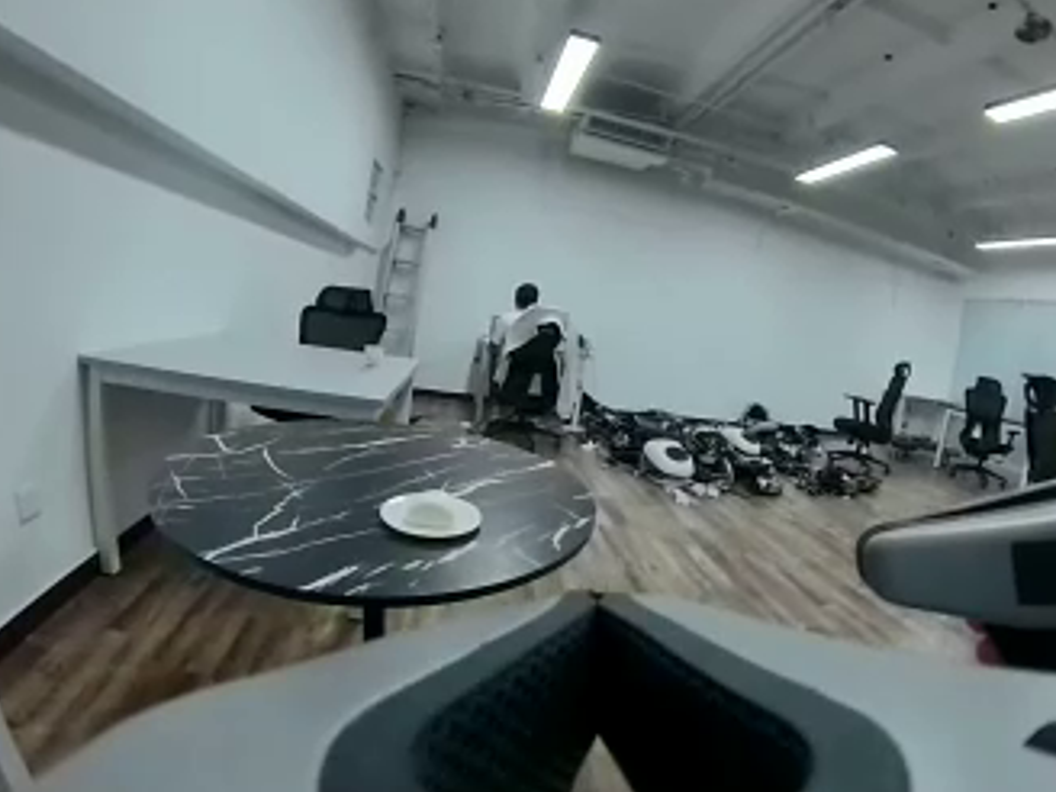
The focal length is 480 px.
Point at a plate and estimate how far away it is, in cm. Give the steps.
Location: (429, 516)
Edges: (381, 516), (481, 516)
Span in the image = 481 - 381 = 100 px
Physical span ~ 15.2 cm
Depth = focal length * physical span / span in the image = 480 * 15.2 / 100 = 73.0 cm
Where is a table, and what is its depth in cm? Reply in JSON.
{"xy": [291, 510], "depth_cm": 63.5}
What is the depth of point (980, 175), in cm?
481.9
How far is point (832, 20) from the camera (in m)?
2.729
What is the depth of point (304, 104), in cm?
222.6
